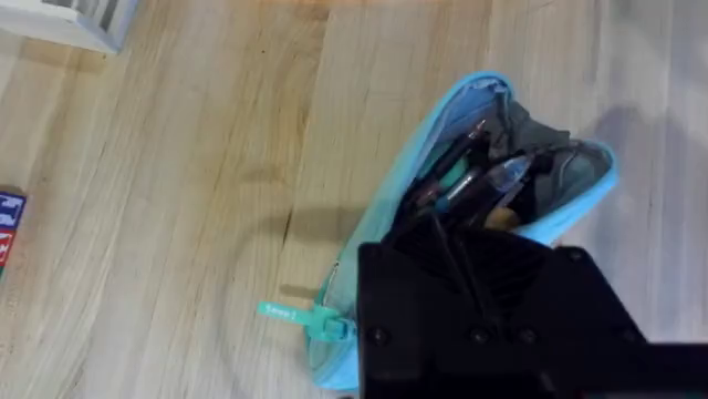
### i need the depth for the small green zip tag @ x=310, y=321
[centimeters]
about 22.8 centimeters

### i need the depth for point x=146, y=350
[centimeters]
about 31.1 centimeters

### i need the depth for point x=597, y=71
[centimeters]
about 33.2 centimeters

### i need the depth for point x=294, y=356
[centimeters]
about 30.3 centimeters

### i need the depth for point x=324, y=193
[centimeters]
about 32.6 centimeters

